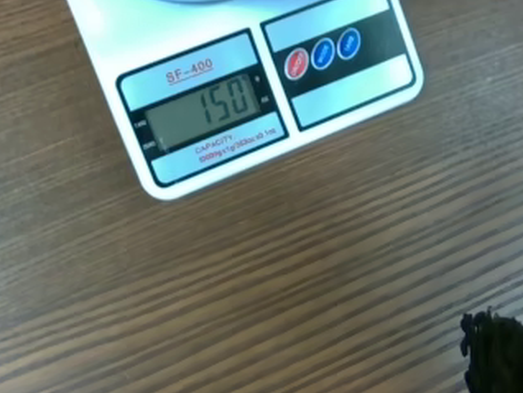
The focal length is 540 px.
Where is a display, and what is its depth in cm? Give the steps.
Location: (216, 106)
Edge pixels: (153, 131), (252, 91)
Size in the image = sqrt((252 - 153)^2 + (131 - 91)^2) = 107 px
Real size ≈ 5.0 cm
Distance from the camera = focal length * real size / size in the image = 540 * 5.0 / 107 = 25.2 cm
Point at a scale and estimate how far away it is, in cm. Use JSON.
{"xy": [249, 66], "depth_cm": 25.4}
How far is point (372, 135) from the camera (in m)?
0.28
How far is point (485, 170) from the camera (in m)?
0.29
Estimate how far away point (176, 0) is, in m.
0.24
